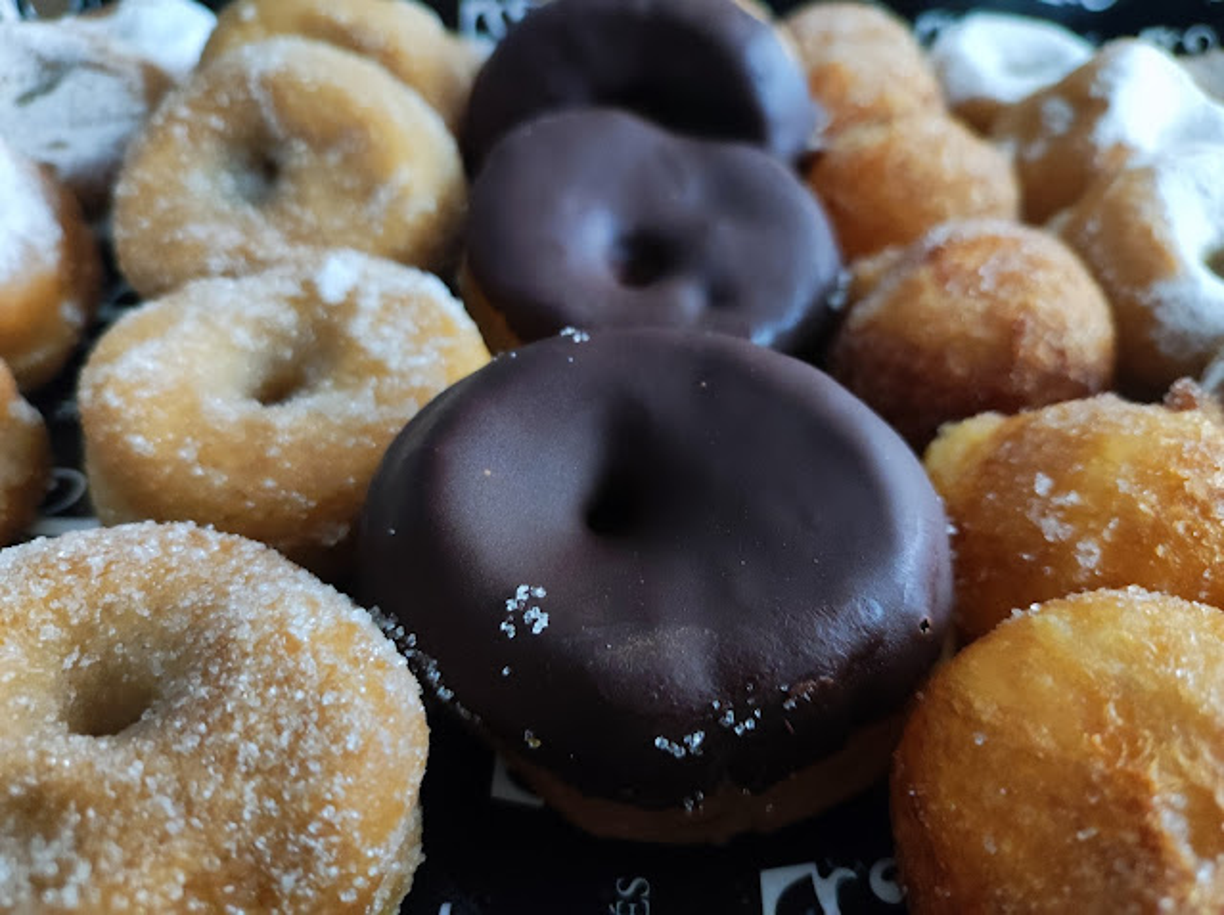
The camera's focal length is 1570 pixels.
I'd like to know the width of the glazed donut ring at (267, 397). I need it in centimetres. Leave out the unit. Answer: 6.9
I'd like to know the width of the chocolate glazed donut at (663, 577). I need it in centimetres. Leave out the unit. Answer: 7.5
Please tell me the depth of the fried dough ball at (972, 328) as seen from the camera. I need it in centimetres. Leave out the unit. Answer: 28.2
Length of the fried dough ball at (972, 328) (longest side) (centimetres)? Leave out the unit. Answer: 5.1
